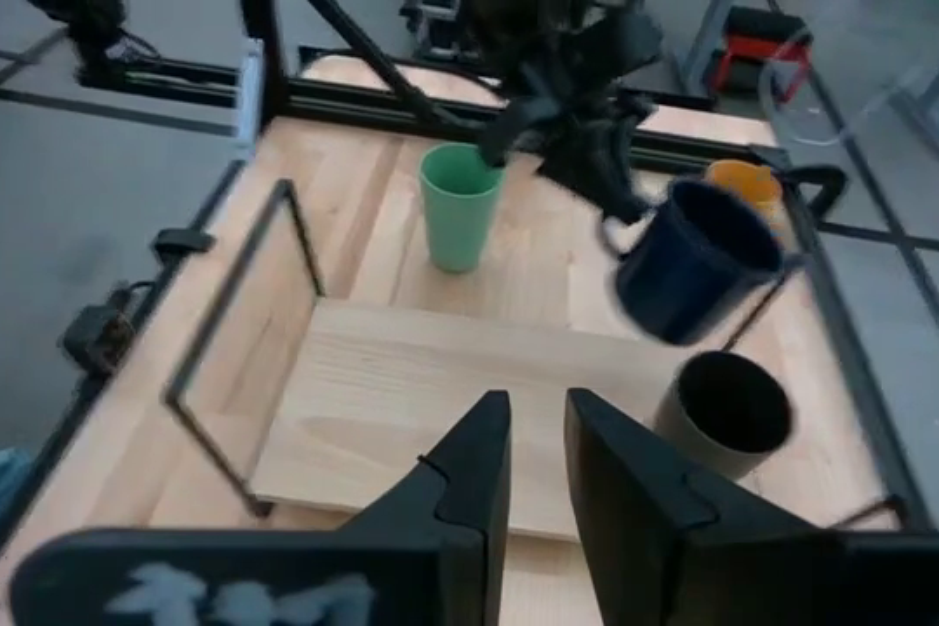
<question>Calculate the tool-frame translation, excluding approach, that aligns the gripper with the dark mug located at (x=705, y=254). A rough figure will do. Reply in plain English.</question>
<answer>The gripper should go 13 cm right and 3 cm down.</answer>
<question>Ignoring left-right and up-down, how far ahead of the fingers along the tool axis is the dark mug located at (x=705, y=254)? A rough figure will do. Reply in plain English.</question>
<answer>Looks like 25 cm.</answer>
